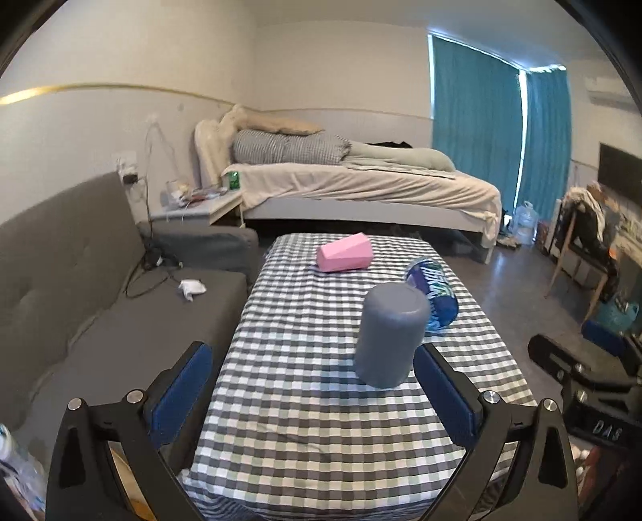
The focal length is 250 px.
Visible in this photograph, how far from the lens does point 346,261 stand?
0.45 metres

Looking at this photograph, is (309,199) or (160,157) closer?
(160,157)

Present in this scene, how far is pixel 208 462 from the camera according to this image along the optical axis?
16.5 cm

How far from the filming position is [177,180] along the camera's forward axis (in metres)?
1.27

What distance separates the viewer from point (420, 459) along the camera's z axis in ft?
0.55

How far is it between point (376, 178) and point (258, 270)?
965mm

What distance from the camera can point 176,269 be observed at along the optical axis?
89.0cm

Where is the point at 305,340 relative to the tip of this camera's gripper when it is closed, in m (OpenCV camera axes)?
(-0.008, 0.051, 0.185)

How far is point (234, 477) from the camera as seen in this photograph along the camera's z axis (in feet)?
0.51

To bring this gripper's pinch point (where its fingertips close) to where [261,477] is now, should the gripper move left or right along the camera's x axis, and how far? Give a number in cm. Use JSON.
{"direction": "left", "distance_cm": 4.4}

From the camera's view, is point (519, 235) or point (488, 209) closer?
point (488, 209)

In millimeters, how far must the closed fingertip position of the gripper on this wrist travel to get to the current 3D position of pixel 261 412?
148

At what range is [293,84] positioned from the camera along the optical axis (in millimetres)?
2290

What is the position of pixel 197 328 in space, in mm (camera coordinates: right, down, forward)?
(-314, 147, 615)

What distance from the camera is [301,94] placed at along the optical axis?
2356 millimetres

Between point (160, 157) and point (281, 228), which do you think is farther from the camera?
point (281, 228)

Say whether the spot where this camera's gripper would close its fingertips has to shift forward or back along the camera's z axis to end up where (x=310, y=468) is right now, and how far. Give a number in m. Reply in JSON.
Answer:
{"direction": "forward", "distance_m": 0.039}

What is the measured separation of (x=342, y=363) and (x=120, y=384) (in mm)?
541

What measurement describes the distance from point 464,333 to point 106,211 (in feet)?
3.65

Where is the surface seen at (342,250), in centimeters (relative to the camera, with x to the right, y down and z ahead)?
(5.5, -4.4, 44.5)

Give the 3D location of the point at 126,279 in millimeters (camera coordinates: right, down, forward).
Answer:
(-723, 17, 766)

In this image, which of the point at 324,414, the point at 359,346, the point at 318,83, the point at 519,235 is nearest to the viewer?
the point at 324,414

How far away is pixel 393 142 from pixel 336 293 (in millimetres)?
2820

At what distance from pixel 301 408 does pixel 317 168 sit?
1.50 metres

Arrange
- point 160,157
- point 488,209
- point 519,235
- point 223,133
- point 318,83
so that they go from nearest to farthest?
point 160,157, point 488,209, point 223,133, point 519,235, point 318,83

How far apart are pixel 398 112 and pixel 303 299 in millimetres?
2989

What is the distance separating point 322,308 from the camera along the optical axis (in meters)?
0.37
